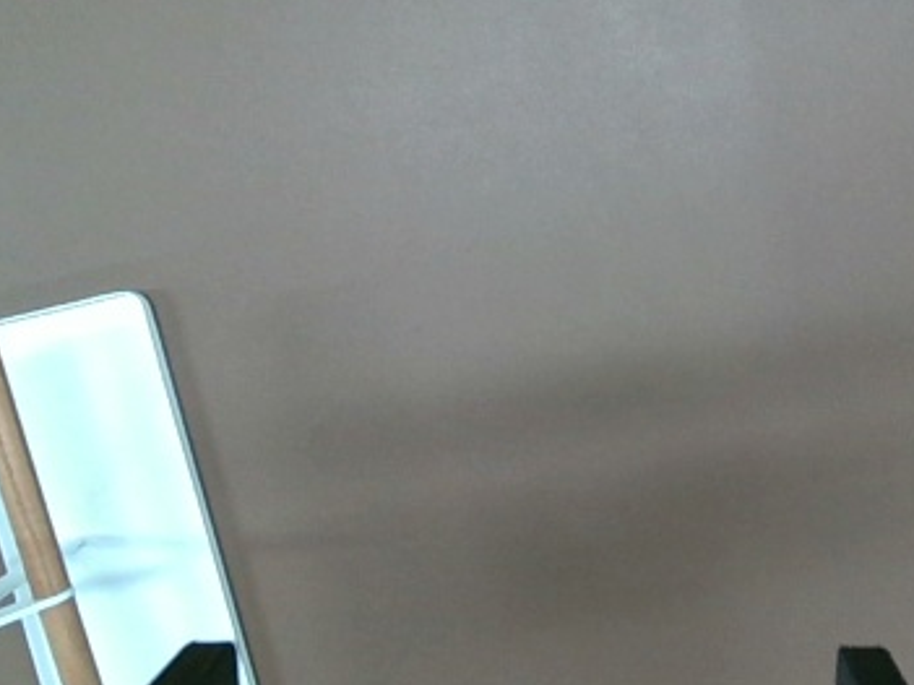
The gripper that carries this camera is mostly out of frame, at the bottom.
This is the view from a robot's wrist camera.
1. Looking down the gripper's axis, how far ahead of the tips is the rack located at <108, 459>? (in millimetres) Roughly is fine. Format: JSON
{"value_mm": 347}
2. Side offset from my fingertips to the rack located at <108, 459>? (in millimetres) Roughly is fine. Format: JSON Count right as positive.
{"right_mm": -246}
